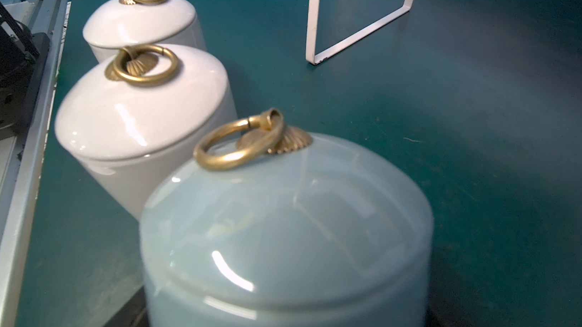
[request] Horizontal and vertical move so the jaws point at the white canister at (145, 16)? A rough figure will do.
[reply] Move 9 centimeters to the left and 8 centimeters up to align with the white canister at (145, 16).
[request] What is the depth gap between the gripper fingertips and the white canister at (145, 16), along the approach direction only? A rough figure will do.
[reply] Approx. 11 centimeters.
